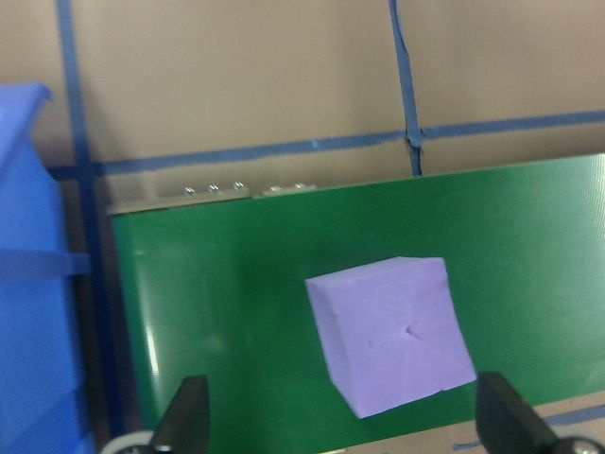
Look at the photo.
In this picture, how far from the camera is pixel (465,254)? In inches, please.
10.4 in
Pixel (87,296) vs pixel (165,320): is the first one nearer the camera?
no
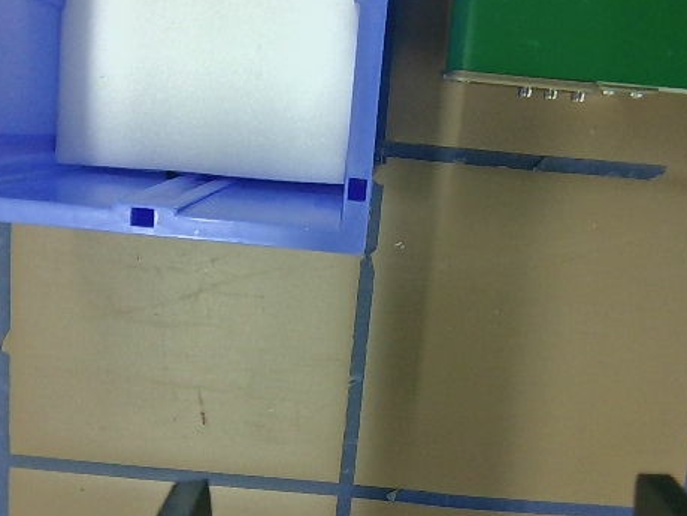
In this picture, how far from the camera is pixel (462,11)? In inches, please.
14.0 in
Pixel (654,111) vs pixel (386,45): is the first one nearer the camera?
no
